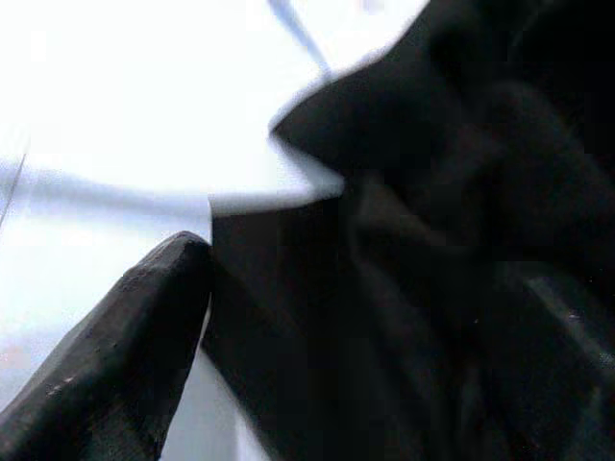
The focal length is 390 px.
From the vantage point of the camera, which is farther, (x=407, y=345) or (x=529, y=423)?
(x=407, y=345)

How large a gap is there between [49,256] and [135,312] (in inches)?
1.76

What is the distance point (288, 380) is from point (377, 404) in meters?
0.022

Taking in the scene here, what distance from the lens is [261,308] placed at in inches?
3.65

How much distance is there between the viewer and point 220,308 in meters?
0.095

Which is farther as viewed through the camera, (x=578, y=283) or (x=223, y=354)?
(x=223, y=354)

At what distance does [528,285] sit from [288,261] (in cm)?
5.6

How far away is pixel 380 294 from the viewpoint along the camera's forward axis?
0.339 feet

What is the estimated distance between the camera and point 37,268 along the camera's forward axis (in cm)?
9.0

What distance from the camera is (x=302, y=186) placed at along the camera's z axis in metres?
0.127

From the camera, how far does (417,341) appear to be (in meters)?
0.096

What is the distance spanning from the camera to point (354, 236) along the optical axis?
11.2 cm

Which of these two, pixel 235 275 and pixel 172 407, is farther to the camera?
pixel 235 275

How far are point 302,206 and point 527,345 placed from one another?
7.0cm

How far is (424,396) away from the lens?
0.093m

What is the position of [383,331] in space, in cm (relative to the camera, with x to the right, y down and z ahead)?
(1.9, 2.7, 9.9)

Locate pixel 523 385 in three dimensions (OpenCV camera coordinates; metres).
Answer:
(0.042, 0.031, 0.076)
